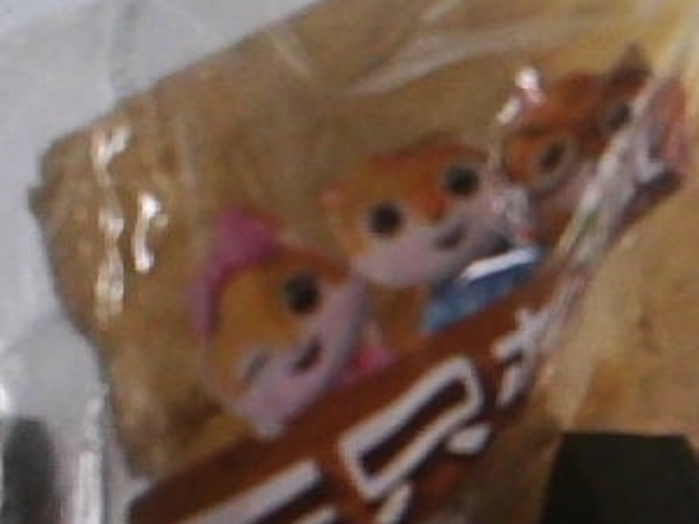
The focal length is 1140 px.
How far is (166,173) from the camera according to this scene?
0.301ft

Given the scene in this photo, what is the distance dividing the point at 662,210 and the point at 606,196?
14 millimetres

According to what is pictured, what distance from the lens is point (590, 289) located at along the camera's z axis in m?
0.11

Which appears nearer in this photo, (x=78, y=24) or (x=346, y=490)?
(x=346, y=490)

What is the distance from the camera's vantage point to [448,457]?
0.307 ft

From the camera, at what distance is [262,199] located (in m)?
0.09

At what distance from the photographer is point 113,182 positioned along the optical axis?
0.305 feet

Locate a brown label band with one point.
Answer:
(462, 345)

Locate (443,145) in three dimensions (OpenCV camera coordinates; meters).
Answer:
(0.008, -0.009, 0.093)

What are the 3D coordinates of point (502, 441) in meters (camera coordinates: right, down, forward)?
(0.013, 0.015, 0.100)

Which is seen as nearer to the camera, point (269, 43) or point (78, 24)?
point (269, 43)

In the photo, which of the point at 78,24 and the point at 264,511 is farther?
the point at 78,24

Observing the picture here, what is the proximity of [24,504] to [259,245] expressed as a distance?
0.03 meters

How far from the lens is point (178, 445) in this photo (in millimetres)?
87

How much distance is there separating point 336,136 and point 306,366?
0.066 ft

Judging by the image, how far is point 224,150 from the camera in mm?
93

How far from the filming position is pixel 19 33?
31.0 cm
